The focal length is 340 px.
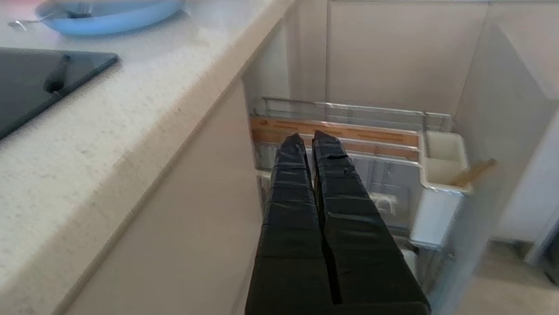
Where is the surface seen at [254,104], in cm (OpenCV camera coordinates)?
(-6.1, -12.5, 82.0)

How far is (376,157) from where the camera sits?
0.652 meters

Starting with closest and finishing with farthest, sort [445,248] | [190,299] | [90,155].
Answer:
[90,155]
[190,299]
[445,248]

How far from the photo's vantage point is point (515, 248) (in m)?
1.030

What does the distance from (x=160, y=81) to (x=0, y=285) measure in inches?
7.91

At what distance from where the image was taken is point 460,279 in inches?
25.29

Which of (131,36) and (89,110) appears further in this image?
(131,36)

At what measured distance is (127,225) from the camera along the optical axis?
0.262 meters

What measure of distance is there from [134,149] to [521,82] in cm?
48.6

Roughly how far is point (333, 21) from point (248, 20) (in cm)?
37.7

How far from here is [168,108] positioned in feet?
0.912

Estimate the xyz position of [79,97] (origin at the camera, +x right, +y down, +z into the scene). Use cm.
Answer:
(-17.3, -5.1, 29.3)

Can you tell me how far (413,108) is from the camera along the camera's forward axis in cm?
82.6

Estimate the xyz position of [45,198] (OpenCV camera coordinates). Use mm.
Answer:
(-140, 24, 201)

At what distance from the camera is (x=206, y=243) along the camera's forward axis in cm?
42.0

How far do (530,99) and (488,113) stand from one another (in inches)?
5.97

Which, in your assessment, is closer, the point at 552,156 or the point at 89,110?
the point at 89,110

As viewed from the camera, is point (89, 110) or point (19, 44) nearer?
point (89, 110)

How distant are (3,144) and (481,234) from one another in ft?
2.045

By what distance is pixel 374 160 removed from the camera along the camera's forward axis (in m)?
0.649

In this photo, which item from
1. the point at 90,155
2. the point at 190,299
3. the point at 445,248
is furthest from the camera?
the point at 445,248

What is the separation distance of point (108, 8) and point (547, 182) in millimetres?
1026

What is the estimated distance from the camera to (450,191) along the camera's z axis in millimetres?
556
